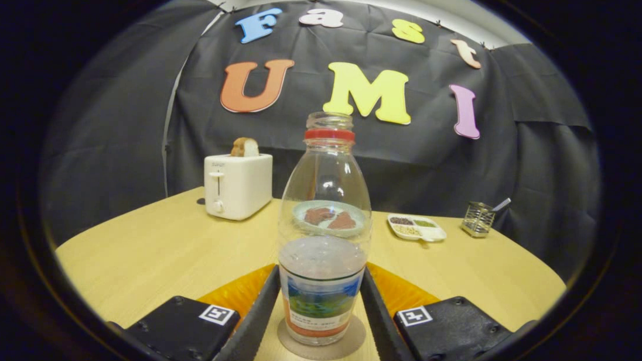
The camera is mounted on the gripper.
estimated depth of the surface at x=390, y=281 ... 107 millimetres
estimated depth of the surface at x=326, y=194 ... 99 millimetres
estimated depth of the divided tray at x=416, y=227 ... 449 millimetres
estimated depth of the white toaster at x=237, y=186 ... 384 millimetres
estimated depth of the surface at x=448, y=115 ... 632 millimetres
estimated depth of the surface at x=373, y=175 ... 660 millimetres
